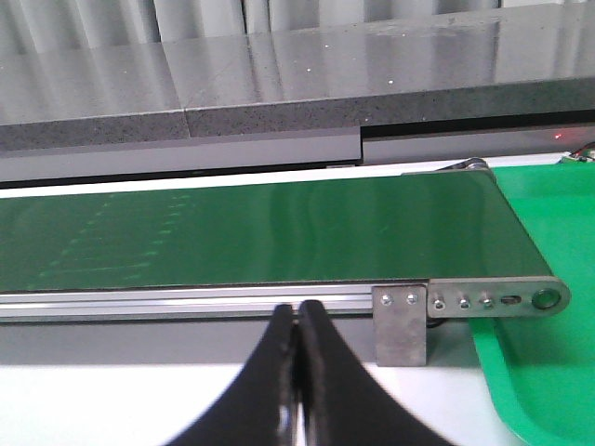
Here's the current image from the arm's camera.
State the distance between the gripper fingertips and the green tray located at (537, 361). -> 252 millimeters
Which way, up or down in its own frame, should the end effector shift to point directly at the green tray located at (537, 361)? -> down
